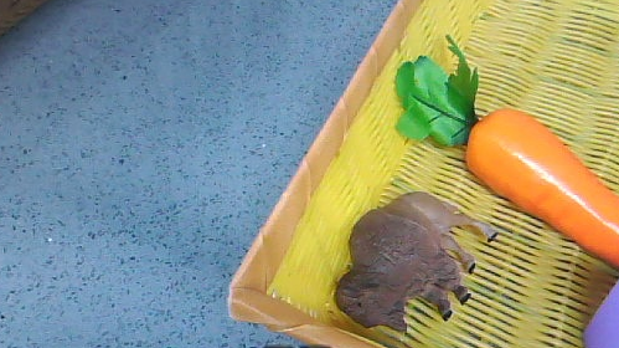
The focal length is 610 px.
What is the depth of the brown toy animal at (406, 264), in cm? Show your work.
Actual size: about 5.9 cm
Endpoints: (350, 239), (468, 291)
Apparent size = sqrt((468 - 350)^2 + (291 - 239)^2) = 129 px
Depth = focal length * actual size / apparent size = 610 * 5.9 / 129 = 27.9 cm
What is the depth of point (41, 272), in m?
0.316
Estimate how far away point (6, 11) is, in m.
0.395
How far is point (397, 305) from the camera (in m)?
0.274
